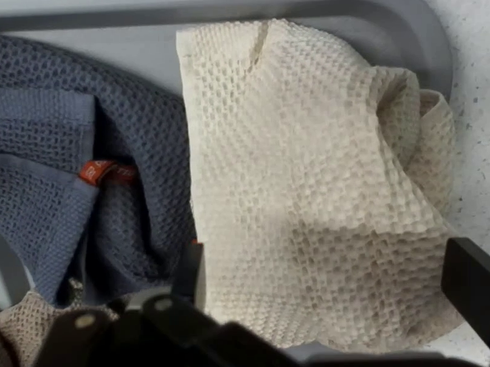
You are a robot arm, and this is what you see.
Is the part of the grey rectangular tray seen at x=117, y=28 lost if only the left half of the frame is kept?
no
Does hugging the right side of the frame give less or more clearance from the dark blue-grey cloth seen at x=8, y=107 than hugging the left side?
more
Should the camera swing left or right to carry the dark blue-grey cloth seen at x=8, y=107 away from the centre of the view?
right
